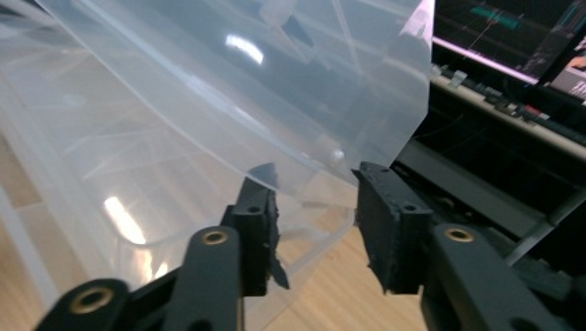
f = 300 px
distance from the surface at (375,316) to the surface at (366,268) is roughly 5.6 cm
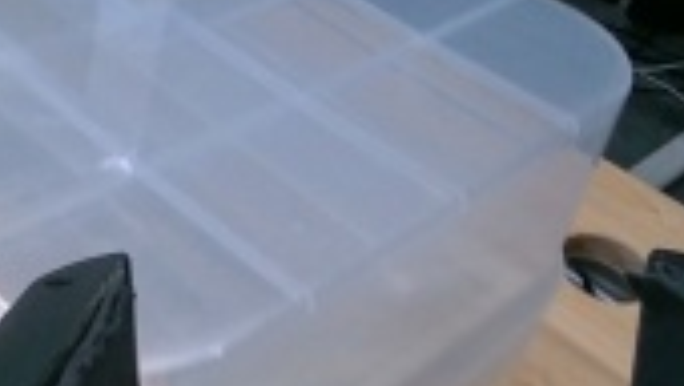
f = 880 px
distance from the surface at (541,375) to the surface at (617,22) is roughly 193.0 cm
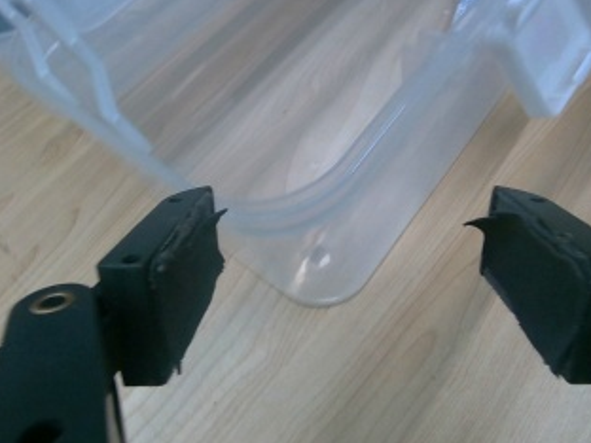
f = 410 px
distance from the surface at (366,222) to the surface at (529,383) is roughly 10.8 cm
